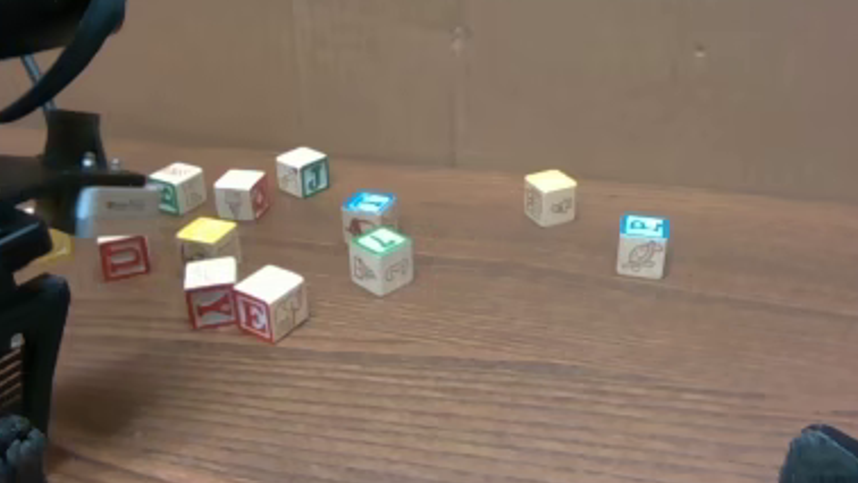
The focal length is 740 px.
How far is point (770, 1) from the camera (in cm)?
52.4
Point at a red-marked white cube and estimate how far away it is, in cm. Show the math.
Location: (207, 273)
Endpoints: (211, 259), (211, 327)
Apparent size = 327 - 259 = 68 px
Real size: about 4.0 cm
Depth = focal length * real size / apparent size = 740 * 4.0 / 68 = 43.5 cm
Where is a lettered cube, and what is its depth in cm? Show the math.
Location: (273, 309)
Endpoints: (267, 266), (276, 340)
Apparent size = sqrt((276 - 267)^2 + (340 - 266)^2) = 75 px
Real size: about 4.4 cm
Depth = focal length * real size / apparent size = 740 * 4.4 / 75 = 43.4 cm
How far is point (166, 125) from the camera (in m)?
0.734
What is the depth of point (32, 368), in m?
0.292
